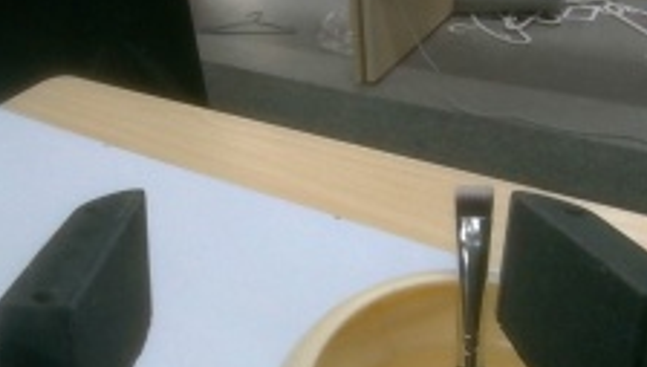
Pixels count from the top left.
### Along the viewing direction, how far away is the black paintbrush @ (x=466, y=322)? Give it in metres.
0.172 m

### please estimate depth for the point at (x=411, y=88)
Give it in metres.
1.928 m

### Given the point at (x=41, y=111) and the point at (x=374, y=134), return the one farther from the camera.
the point at (x=374, y=134)

### Report the depth value at the point at (x=431, y=223). Give it in metres.
0.381 m

